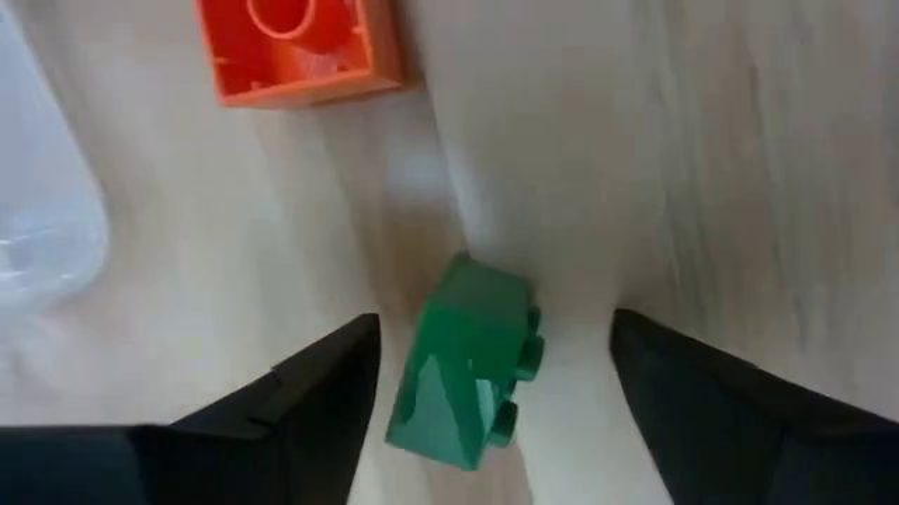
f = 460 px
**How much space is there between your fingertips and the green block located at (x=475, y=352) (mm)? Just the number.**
30

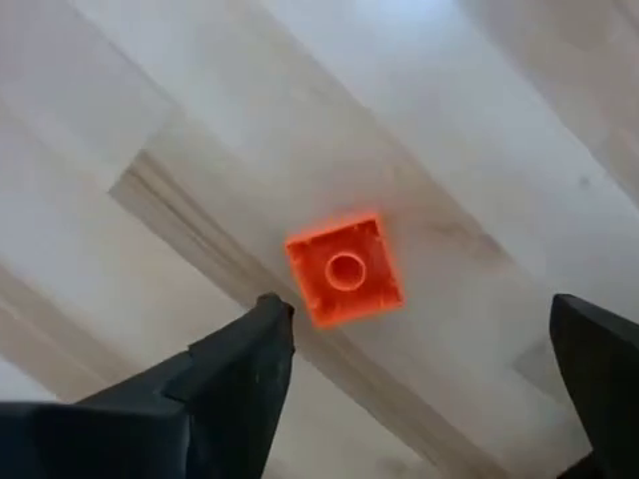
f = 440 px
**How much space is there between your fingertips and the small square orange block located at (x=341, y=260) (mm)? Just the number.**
59

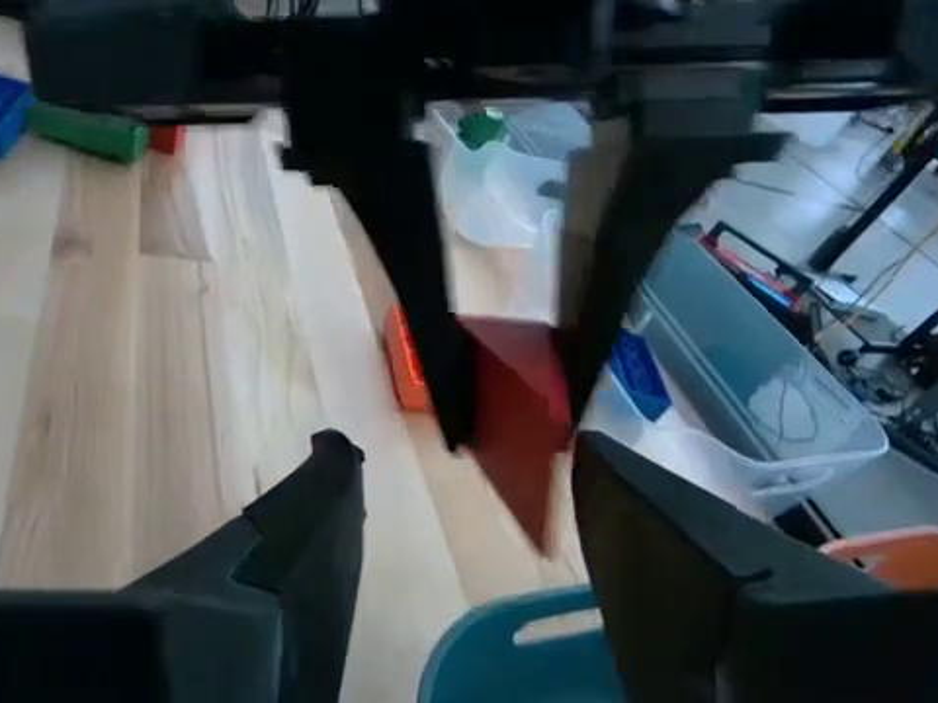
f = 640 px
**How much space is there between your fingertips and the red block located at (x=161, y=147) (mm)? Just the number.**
409

